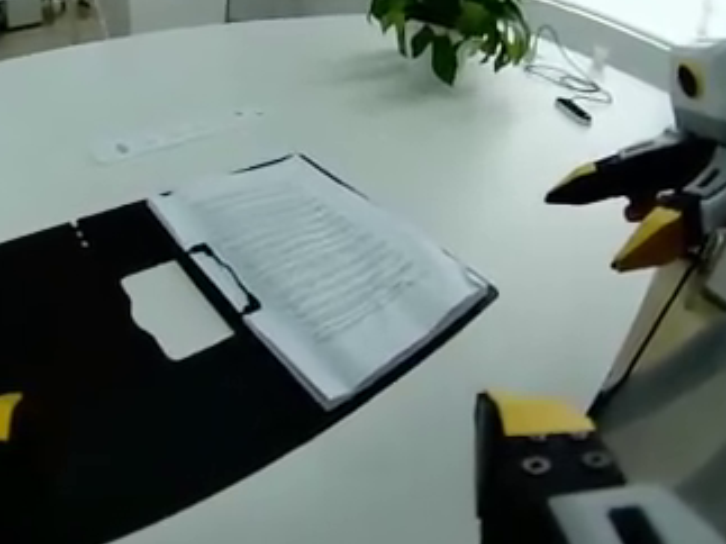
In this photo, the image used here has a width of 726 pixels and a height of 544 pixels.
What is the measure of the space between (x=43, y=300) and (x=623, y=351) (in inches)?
21.69

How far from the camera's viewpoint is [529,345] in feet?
1.385

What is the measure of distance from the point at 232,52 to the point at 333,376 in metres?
0.863

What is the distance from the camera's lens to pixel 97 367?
31.2 centimetres

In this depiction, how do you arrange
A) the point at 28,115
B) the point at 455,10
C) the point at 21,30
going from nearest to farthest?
1. the point at 28,115
2. the point at 455,10
3. the point at 21,30

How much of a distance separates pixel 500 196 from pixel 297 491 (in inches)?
18.55

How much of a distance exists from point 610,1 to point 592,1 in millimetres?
105

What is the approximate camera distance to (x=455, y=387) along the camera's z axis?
37.4 centimetres

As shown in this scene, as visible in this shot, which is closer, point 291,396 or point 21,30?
point 291,396

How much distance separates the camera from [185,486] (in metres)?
0.267

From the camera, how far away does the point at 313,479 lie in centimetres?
29.3

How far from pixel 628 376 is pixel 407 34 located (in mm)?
777

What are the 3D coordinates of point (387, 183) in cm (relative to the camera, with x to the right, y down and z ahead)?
(3.3, -11.1, 59.6)

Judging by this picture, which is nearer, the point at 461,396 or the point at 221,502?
the point at 221,502

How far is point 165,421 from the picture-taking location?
29.7 centimetres

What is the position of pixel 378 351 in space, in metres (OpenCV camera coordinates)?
(0.014, 0.063, 0.370)

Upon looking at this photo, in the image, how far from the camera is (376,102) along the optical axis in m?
0.820

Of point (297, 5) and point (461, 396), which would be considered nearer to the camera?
point (461, 396)

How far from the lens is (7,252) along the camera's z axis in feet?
1.205

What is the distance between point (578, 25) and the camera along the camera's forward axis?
2.044 metres

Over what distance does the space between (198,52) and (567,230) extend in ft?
2.722

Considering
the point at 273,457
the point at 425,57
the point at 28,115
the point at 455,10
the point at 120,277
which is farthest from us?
the point at 425,57

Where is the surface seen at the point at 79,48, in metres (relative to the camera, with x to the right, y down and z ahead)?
(-0.646, -0.510, 0.863)
